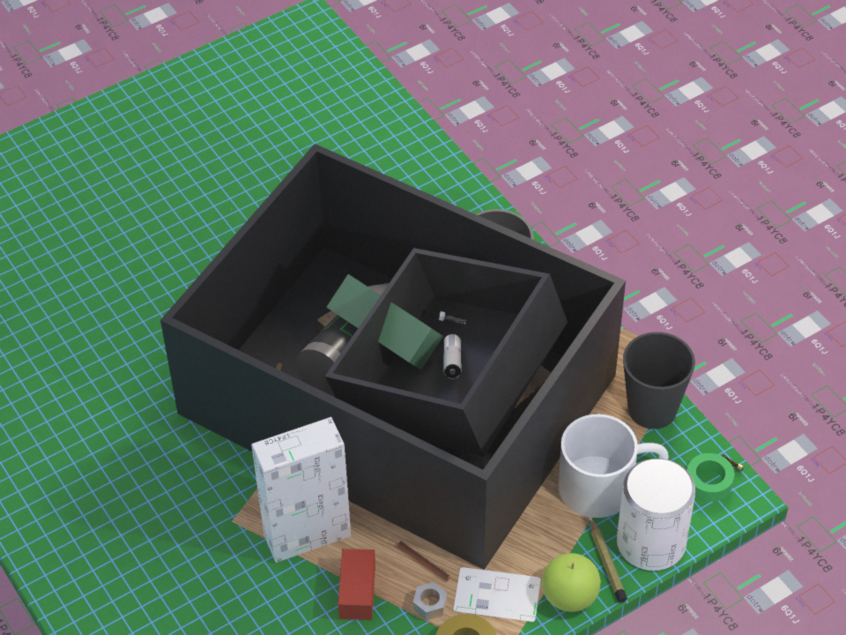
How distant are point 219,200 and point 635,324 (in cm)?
115.4

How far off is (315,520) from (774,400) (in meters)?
1.405

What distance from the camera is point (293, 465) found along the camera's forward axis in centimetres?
196.4

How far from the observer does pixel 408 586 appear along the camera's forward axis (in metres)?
2.067

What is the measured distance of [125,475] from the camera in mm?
2160

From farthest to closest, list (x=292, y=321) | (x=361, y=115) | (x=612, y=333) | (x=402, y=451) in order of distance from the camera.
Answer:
1. (x=361, y=115)
2. (x=292, y=321)
3. (x=612, y=333)
4. (x=402, y=451)

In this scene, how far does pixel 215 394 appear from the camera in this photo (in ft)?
6.985

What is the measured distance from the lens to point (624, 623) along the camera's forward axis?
301.1cm

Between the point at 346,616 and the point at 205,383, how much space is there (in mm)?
298

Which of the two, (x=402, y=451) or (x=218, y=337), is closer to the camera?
(x=402, y=451)

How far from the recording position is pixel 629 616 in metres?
3.019

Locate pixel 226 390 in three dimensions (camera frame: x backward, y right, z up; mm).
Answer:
(-2108, -211, -78)

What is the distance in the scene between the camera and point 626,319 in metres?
3.384

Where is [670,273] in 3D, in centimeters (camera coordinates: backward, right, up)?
(-344.7, 43.5, 7.7)

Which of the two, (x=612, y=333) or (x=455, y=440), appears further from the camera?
(x=612, y=333)

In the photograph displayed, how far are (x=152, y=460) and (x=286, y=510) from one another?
22.5 cm

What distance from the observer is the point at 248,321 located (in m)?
2.254
